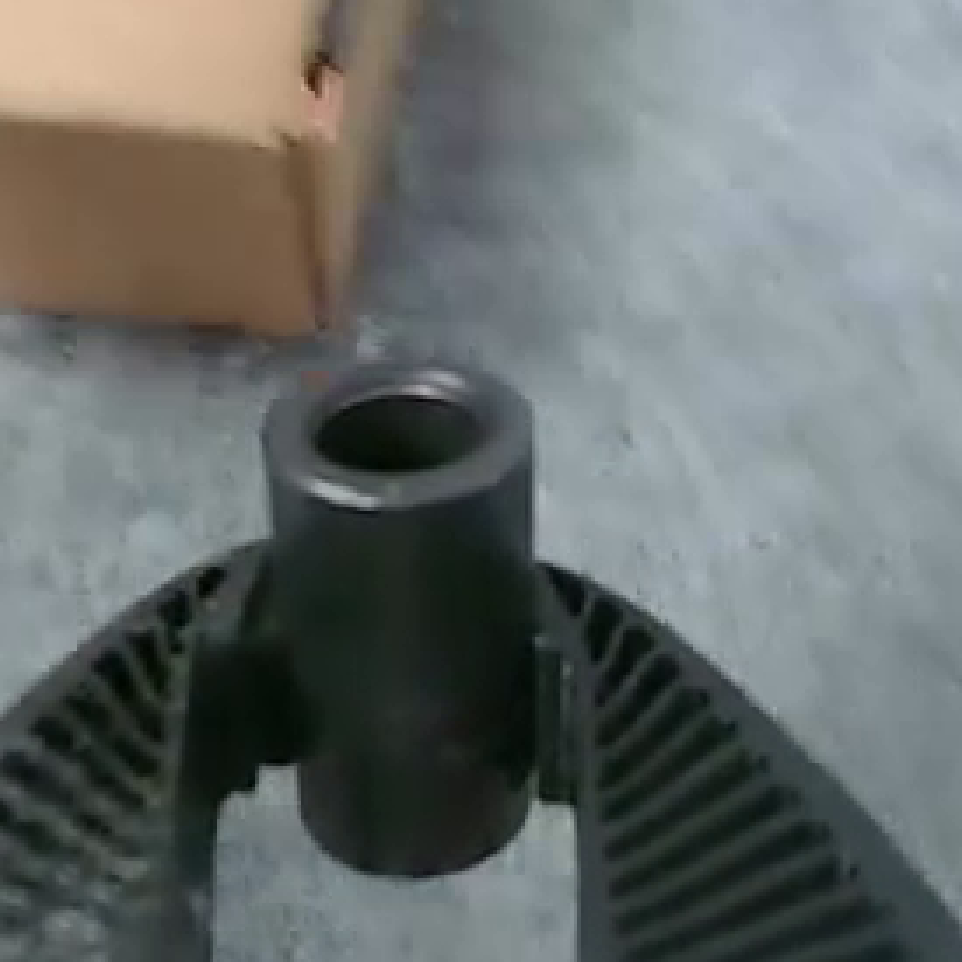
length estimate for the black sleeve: 4.2 cm
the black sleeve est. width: 2.1 cm
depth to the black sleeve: 11.5 cm
